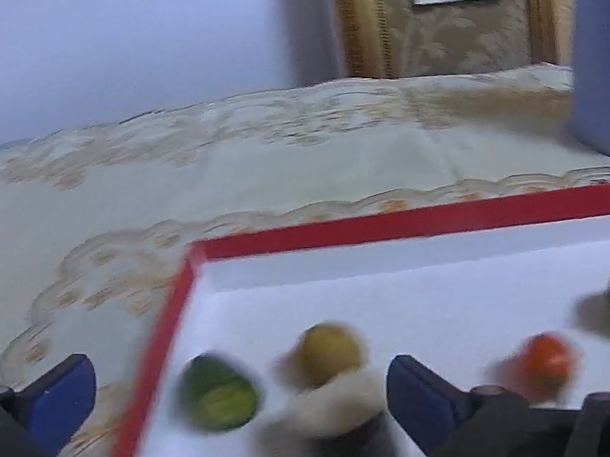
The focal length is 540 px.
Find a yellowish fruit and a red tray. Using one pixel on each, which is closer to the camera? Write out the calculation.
Yellowish fruit: at (330, 349), depth ~ 21.4 cm
Red tray: at (437, 212), depth ~ 27.1 cm
Comparison: 21.4 < 27.1
Closer: yellowish fruit
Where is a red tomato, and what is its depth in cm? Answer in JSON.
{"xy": [545, 360], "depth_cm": 18.1}
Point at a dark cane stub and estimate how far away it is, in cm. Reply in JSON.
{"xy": [351, 439], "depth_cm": 16.4}
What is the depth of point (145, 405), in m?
0.206
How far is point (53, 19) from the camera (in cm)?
85.3
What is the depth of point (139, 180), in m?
0.484
